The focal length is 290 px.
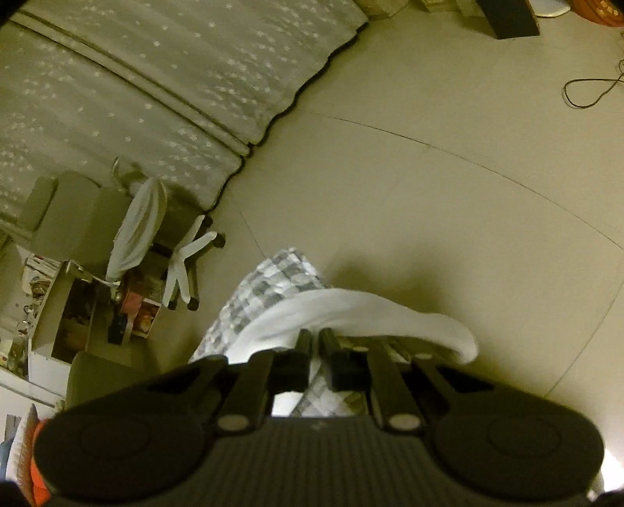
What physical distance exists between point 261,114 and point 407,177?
3.676 feet

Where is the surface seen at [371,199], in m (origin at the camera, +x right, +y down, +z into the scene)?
(0.147, -0.192, 0.783)

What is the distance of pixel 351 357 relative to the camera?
0.331 feet

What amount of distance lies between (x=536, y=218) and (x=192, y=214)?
5.485 ft

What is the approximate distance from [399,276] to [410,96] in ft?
2.21

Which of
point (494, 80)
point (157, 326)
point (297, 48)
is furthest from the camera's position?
point (157, 326)

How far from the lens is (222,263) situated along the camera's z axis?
50.60 inches

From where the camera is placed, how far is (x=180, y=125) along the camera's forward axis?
131.6 centimetres

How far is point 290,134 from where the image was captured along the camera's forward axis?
1350mm

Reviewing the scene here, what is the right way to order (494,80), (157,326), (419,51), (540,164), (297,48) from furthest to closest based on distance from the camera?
(157,326), (297,48), (419,51), (494,80), (540,164)

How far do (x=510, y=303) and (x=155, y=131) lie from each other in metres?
1.71

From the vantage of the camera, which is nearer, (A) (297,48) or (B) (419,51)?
(B) (419,51)

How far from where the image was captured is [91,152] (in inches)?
45.55

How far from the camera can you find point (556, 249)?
398mm

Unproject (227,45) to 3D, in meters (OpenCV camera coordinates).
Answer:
(-0.482, -1.180, 1.143)

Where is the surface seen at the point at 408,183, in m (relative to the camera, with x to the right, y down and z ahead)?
(0.237, -0.225, 0.714)

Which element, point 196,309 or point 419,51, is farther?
point 196,309

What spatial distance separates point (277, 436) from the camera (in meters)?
0.05

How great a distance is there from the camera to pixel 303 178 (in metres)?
1.08

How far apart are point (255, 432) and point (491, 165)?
706 mm

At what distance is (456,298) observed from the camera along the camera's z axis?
514 mm

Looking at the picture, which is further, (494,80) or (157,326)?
(157,326)

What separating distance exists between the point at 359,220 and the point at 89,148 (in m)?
1.53
